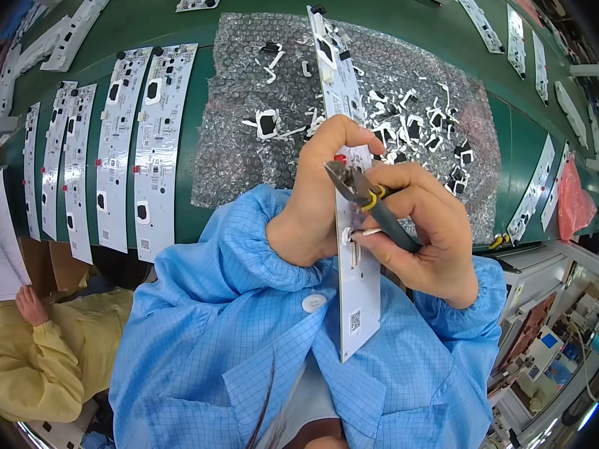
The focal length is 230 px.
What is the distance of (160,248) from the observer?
303mm

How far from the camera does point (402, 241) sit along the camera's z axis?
0.145 metres

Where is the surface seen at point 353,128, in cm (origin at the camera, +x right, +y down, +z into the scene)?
(3.6, -6.3, 14.1)

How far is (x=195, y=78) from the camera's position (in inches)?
9.46

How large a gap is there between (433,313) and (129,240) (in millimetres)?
449

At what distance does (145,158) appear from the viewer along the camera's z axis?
264mm

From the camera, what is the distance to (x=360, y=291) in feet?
0.571

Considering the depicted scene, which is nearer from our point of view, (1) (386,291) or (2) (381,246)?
(2) (381,246)

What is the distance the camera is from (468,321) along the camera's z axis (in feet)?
0.571

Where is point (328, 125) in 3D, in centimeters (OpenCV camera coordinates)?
(1.9, -6.5, 14.0)

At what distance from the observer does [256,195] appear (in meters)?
0.183

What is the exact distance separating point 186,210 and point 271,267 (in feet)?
0.630

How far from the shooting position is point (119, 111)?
234mm

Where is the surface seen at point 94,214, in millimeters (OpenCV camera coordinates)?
(-347, -16, 273)

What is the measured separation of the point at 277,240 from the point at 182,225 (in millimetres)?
203

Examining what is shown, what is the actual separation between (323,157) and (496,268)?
23.3cm

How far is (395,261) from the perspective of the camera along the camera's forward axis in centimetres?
14.9

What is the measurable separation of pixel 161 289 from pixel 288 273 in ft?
0.502

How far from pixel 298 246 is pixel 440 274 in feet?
0.353
